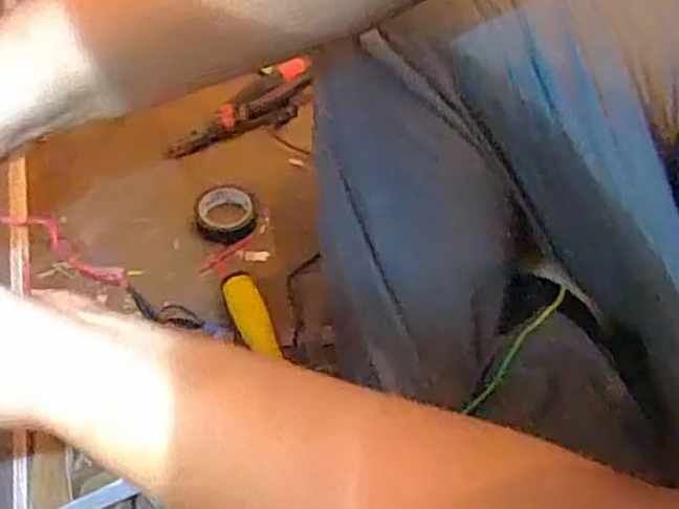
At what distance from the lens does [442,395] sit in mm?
496

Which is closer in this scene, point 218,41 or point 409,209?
point 218,41

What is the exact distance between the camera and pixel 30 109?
0.304m

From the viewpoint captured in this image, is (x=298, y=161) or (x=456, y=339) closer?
(x=456, y=339)

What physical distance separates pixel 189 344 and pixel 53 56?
13.5 centimetres

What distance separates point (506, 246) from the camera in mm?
513

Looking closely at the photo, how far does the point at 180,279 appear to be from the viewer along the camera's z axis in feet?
2.166

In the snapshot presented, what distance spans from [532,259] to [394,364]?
0.403 feet

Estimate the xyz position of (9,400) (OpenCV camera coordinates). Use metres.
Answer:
(-0.125, 0.056, 0.275)

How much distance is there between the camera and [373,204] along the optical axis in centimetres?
53.7

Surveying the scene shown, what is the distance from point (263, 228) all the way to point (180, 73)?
1.155 feet

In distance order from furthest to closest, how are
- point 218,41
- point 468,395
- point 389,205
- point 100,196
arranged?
point 100,196 > point 389,205 > point 468,395 > point 218,41

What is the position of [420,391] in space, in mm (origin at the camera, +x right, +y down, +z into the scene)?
(56, 95, 501)

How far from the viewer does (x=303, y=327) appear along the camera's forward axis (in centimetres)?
62.1

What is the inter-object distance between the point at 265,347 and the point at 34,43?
1.108ft

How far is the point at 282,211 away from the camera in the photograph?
2.437ft

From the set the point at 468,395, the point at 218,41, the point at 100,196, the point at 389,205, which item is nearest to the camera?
the point at 218,41

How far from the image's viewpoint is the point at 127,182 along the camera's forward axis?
716 millimetres

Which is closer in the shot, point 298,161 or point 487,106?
point 487,106

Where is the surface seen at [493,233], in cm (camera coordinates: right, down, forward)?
(11.0, -1.5, 51.7)

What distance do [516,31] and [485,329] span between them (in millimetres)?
205

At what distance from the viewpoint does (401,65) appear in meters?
0.506

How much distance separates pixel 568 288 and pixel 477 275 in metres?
0.063
